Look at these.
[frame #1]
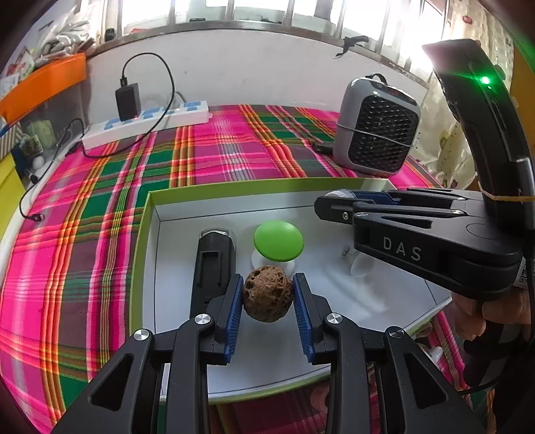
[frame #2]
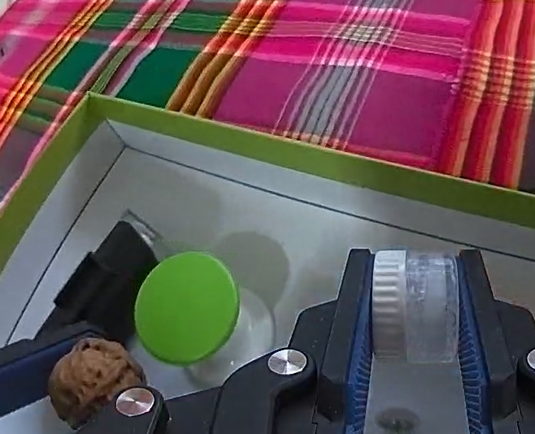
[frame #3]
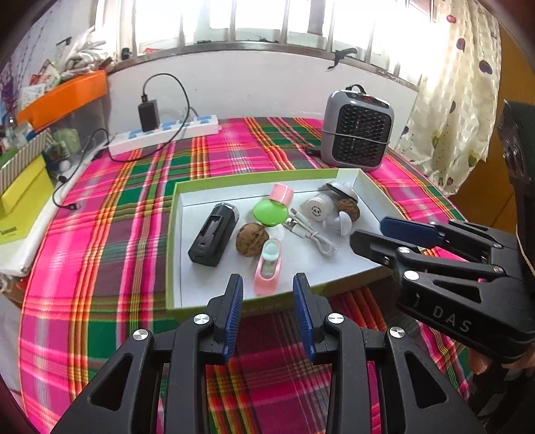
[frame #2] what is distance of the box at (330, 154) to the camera Approximately 14.0 cm.
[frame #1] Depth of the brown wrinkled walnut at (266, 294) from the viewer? Approximately 9.9 cm.
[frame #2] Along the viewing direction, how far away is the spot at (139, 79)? Approximately 24.6 cm.
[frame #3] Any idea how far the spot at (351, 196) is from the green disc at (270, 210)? Approximately 10.5 cm.
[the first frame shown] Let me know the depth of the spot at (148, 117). Approximately 27.7 cm.
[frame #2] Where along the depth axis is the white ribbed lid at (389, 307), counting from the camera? Approximately 10.1 cm.
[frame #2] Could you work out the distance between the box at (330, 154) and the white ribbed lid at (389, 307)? Approximately 5.4 cm.
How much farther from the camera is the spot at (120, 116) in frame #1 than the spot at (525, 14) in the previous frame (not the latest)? 7.3 cm.
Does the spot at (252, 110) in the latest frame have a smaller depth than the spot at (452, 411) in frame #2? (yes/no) No.
